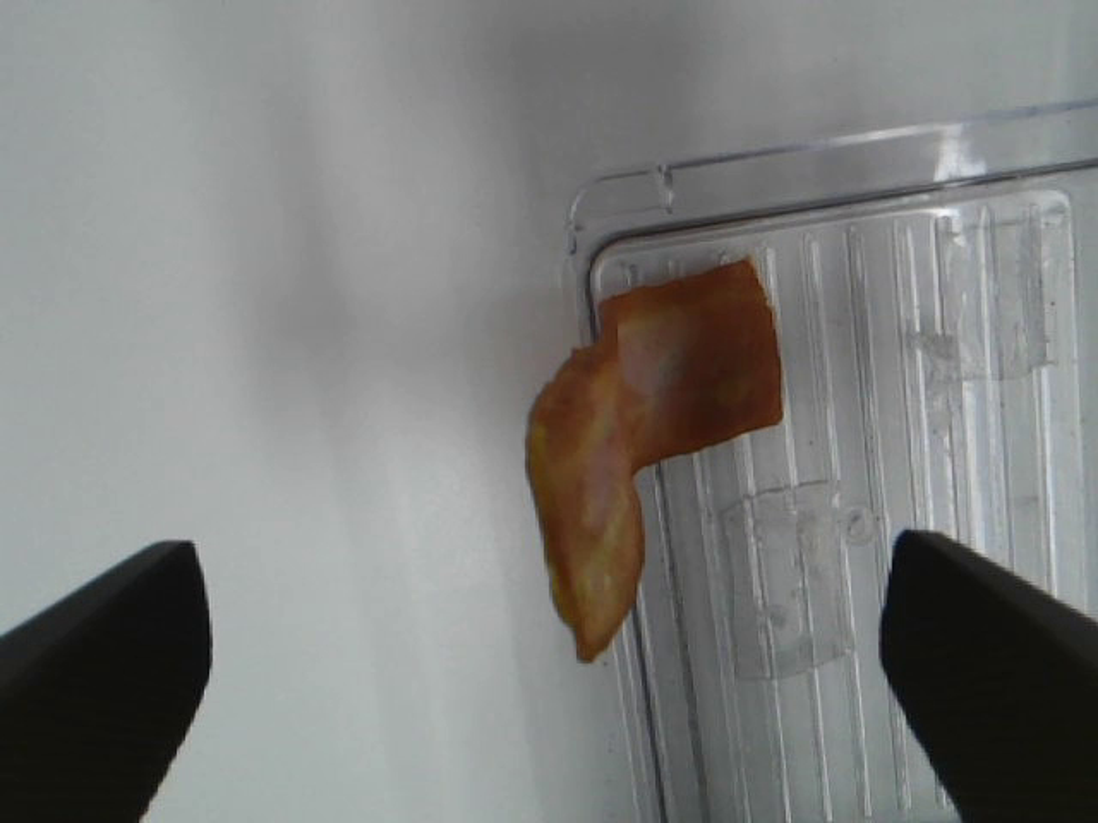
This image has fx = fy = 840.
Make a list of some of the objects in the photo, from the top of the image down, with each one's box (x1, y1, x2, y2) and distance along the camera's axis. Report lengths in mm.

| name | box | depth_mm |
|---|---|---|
| clear plastic tray | [568, 101, 1098, 823] | 217 |
| orange-brown food piece | [527, 261, 782, 662] | 212 |

